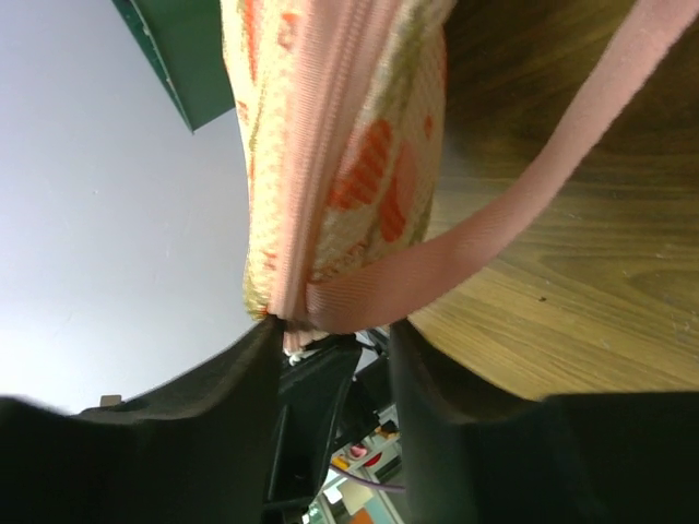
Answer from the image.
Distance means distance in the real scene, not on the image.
* **point-to-point distance the point at (x=353, y=421)–the point at (x=121, y=461):** 20 inches
* **distance from camera to the point at (x=210, y=24):** 16 inches
* **the point at (x=476, y=198) camera depth:** 9 inches
* **distance camera to the point at (x=79, y=334):** 27 inches
* **the point at (x=121, y=461) range from camera:** 2 inches
